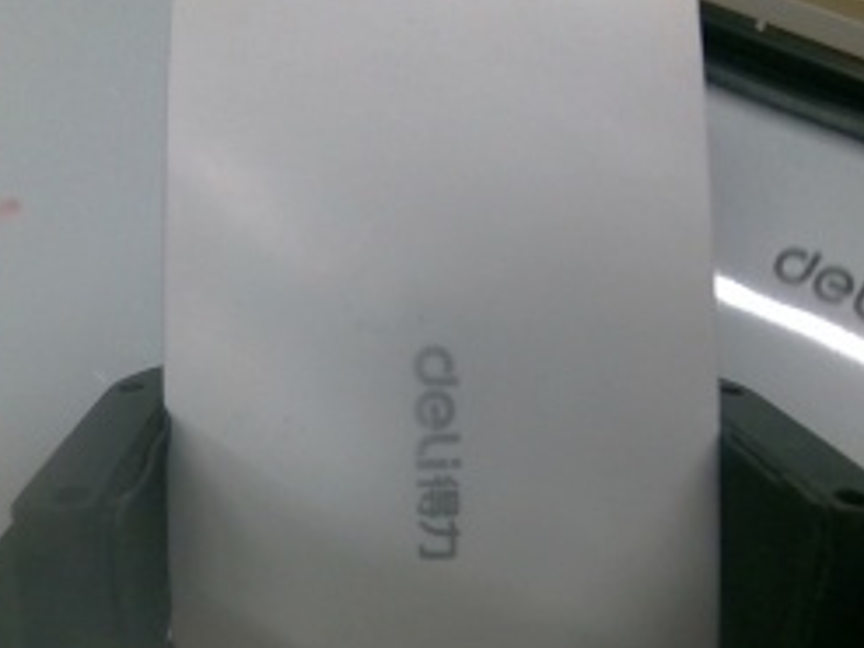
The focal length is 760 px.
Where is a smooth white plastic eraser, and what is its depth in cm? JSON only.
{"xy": [442, 397], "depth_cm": 8.1}
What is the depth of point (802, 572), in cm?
7.0
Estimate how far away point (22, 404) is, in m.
0.157
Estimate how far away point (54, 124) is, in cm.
16.0
